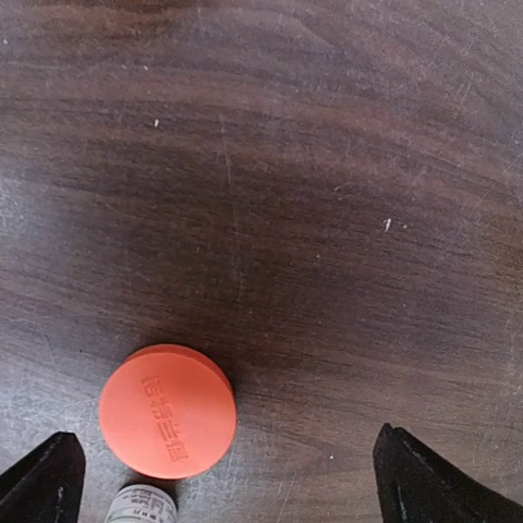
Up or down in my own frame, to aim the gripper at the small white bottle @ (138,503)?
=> down
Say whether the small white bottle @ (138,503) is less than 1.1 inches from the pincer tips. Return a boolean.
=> false
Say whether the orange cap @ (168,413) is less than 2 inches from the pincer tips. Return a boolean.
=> true
